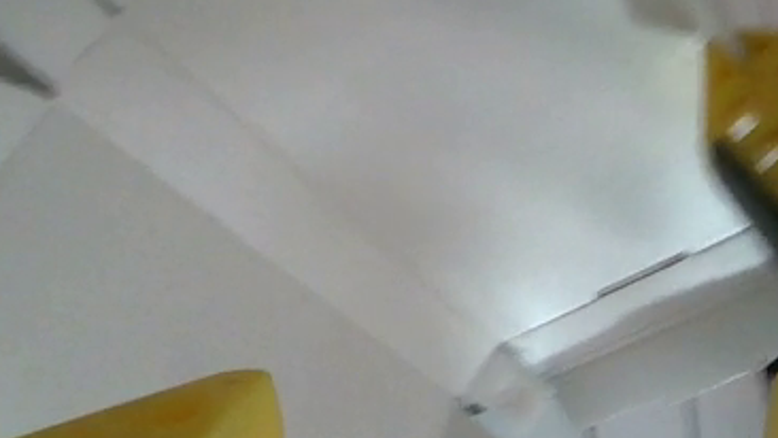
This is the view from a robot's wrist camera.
does the paper box at (387,60) fall within 9 cm of gripper tips
Return a boolean. false
